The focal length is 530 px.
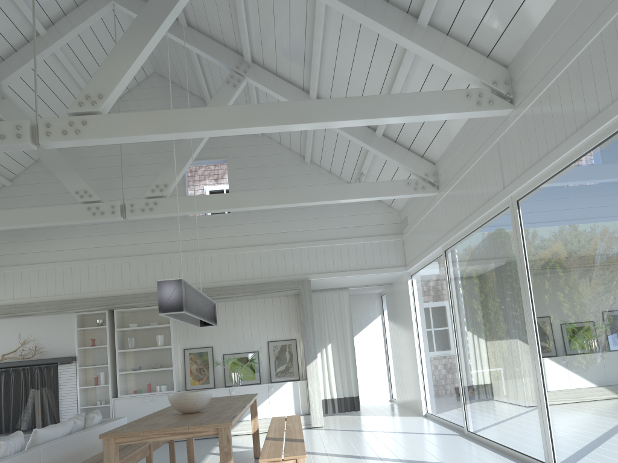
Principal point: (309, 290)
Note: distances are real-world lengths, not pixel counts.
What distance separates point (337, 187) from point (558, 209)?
3233 mm

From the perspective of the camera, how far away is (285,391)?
8.75 meters

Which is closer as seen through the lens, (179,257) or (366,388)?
(179,257)

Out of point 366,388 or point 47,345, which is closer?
point 47,345

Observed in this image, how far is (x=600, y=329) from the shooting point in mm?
3611

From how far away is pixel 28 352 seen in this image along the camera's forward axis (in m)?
8.58

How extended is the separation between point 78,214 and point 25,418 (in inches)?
166

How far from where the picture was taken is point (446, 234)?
664cm

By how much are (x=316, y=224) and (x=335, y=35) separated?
12.7 ft

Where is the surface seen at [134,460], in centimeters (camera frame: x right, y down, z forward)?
(-157, 153, 477)

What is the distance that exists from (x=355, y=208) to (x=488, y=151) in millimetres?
4077

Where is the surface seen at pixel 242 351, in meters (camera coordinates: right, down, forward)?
(-1.14, 1.06, 9.09)

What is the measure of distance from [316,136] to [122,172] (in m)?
2.96

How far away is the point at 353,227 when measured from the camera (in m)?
9.08

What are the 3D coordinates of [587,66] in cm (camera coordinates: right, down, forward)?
(180, -145, 345)

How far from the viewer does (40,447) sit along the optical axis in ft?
15.4

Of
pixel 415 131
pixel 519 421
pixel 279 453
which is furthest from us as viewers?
pixel 415 131

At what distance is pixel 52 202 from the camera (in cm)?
896

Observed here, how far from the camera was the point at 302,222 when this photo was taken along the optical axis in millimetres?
9053

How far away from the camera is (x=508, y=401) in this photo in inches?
207

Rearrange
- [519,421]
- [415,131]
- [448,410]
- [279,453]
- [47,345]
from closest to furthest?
[279,453], [519,421], [415,131], [448,410], [47,345]

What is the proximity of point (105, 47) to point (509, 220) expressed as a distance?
6531mm

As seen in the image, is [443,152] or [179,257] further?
[179,257]
